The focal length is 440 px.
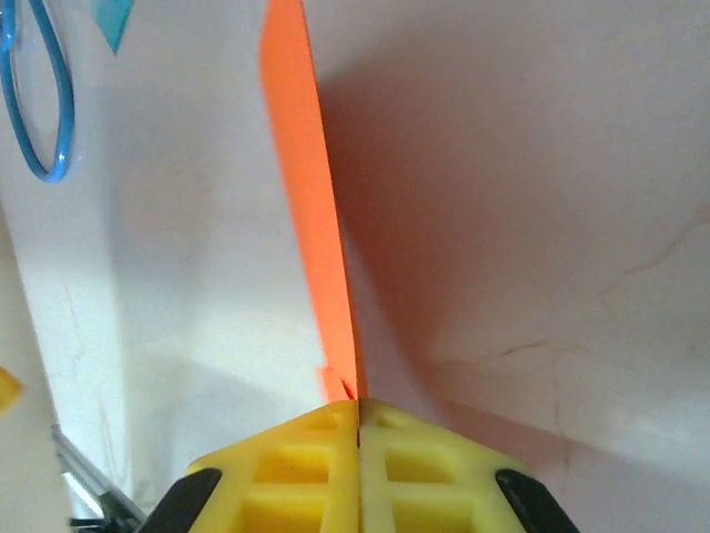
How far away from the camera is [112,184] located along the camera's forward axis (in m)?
0.301

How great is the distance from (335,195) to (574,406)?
10.3 cm

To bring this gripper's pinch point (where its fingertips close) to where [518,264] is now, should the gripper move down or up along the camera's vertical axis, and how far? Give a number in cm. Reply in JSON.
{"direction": "up", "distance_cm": 3.4}

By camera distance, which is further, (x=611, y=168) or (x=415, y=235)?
(x=415, y=235)

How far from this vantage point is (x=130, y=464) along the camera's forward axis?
41.2 cm

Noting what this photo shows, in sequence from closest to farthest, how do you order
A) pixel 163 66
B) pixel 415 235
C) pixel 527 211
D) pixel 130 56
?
pixel 527 211 < pixel 415 235 < pixel 163 66 < pixel 130 56

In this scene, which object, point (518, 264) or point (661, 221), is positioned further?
point (518, 264)

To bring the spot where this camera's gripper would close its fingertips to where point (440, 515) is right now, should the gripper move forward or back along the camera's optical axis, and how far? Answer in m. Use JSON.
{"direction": "back", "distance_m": 0.035}

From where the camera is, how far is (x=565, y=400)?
0.397ft

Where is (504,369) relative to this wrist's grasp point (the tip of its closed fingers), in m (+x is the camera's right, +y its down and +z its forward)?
(0.044, -0.003, 0.037)

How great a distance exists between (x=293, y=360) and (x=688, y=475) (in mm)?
146

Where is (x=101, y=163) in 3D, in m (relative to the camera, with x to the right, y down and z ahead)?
(-0.177, -0.073, 0.305)

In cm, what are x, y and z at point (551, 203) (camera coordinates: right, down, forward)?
(5.2, -1.6, 11.2)

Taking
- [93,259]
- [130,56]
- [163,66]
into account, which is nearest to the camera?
[163,66]

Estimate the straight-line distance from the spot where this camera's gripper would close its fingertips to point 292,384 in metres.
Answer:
0.119

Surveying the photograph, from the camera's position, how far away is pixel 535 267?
119 mm

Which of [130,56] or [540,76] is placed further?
[130,56]

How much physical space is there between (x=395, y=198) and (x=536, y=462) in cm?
9.3

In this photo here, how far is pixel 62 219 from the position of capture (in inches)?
15.48

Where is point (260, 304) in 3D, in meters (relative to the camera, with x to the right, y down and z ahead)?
(-0.045, 0.018, 0.210)

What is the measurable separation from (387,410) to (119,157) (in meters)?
0.274

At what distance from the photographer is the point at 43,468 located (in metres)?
0.631

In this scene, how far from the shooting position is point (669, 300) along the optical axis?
10.0 cm

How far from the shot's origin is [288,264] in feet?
0.621

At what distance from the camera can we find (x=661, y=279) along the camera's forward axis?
10.0cm

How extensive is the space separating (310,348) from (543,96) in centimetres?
13.2

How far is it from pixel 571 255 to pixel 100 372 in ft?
1.435
